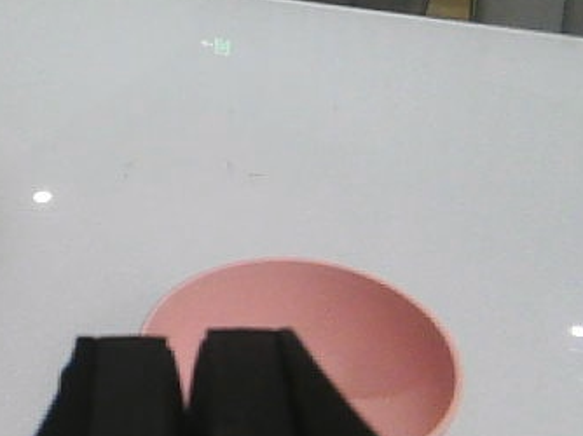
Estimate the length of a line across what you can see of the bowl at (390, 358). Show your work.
Physical span ≈ 13.1 cm
Opposite edges: (162, 299), (458, 389)
Span in the image = √((458 − 162)² + (389 − 299)²) = 309 px
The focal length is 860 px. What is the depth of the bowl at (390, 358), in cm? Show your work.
Depth = focal length × physical span / span in the image = 860 × 13.1 / 309 = 36.5 cm
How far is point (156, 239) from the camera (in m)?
0.55
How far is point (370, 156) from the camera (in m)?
0.64
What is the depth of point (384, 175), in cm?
61.6
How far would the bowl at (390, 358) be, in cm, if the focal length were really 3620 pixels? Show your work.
Depth = focal length × physical span / span in the image = 3620 × 13.1 / 309 = 153.5 cm
